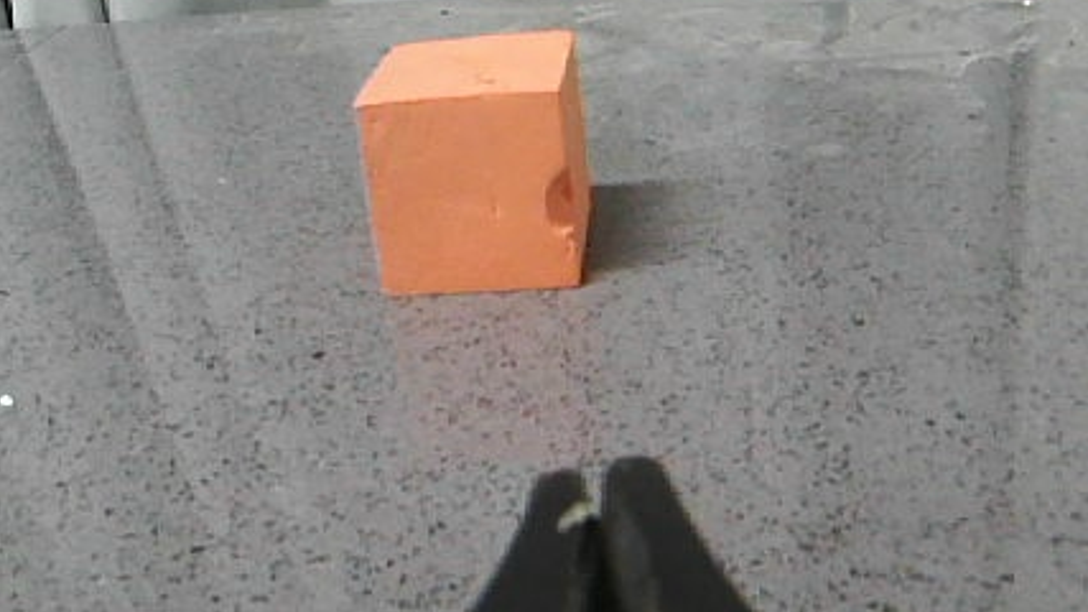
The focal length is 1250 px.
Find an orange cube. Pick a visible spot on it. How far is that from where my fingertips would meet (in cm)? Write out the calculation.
Where the fingertips would meet: pixel (625, 562), depth ≈ 11.7 cm
Orange cube: pixel (467, 121), depth ≈ 35.3 cm
Ahead = object depth − fingertip depth = 35.3 − 11.7 = 23.6 cm
Right of the fingertips ≈ -3.8 cm
Down from the fingertips ≈ -5.9 cm
Distance = √(ahead² + right² + down²) = √(23.6² + (-3.8)² + (-5.9)²) = 24.6 cm
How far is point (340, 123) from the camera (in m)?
0.53
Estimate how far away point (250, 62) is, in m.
0.63
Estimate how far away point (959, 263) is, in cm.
36.5
